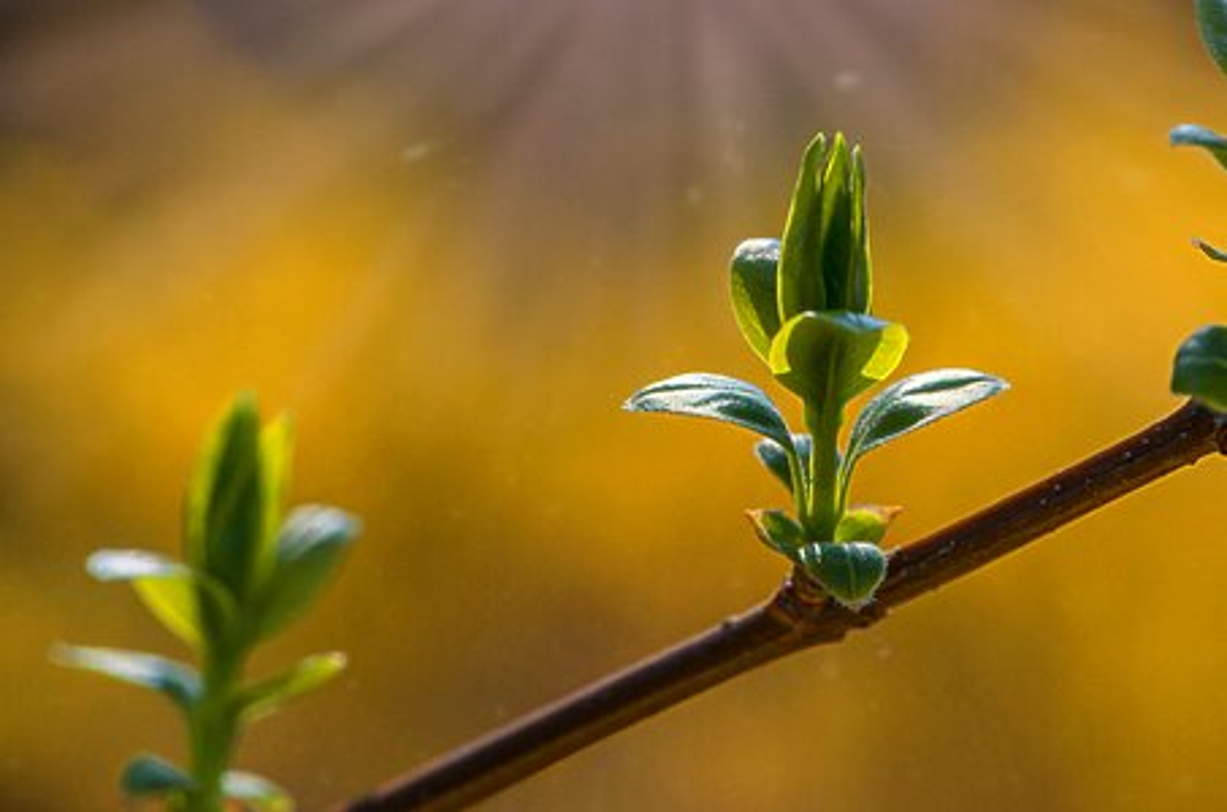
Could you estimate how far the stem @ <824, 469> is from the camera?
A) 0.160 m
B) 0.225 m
B) 0.225 m
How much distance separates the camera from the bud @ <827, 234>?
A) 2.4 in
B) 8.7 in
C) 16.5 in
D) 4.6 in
B) 8.7 in
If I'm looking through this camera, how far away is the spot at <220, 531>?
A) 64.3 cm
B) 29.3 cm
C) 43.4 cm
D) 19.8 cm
D) 19.8 cm
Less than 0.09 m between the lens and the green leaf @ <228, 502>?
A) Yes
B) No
B) No
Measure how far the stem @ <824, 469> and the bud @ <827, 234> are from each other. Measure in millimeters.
22 mm
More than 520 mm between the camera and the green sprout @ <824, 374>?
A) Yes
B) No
B) No
